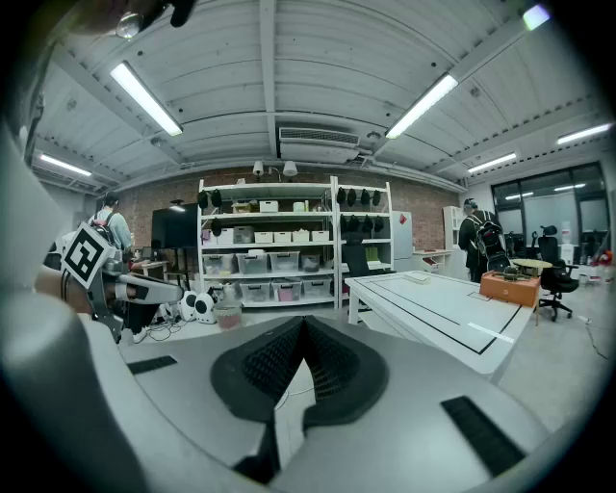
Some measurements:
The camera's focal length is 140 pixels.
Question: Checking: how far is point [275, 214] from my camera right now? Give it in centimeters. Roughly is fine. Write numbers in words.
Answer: One hundred ninety-four centimetres.

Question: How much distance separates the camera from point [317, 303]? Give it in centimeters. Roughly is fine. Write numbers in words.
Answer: Two hundred thirty centimetres.

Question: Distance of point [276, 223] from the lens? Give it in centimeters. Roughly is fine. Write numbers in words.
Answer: Two hundred sixty-three centimetres.

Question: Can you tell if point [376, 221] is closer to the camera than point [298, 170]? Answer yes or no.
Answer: Yes.

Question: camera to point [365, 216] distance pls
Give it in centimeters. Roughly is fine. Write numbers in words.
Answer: Two hundred nineteen centimetres.

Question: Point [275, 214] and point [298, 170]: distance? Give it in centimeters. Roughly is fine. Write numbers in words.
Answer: One hundred thirty-two centimetres.

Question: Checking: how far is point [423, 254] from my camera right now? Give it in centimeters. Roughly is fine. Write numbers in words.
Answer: Two hundred forty-nine centimetres.

